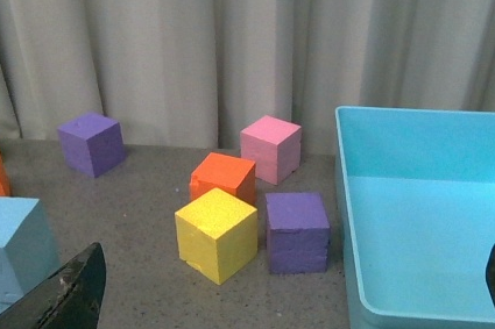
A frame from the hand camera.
farther target (the orange cube located at (231,174), the teal bin)	teal bin
the pink cube located at (269,141) width (millimeters)	80
depth of the pink cube located at (269,141) (millimeters)	600
breadth of the yellow cube located at (218,224) (millimeters)	91
